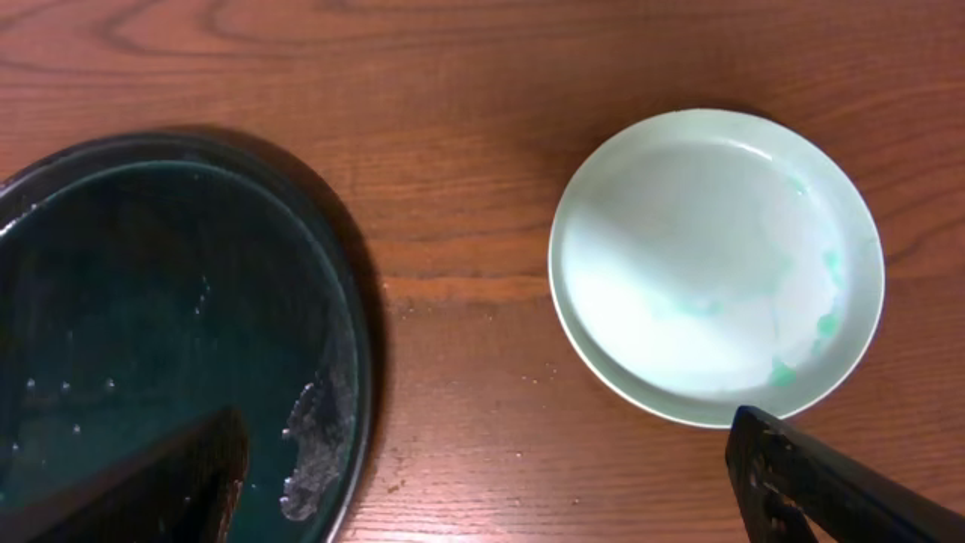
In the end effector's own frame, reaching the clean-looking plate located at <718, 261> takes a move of 15 cm to the right, 5 cm down and 21 cm forward.
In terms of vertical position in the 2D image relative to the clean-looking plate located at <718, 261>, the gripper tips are further down.
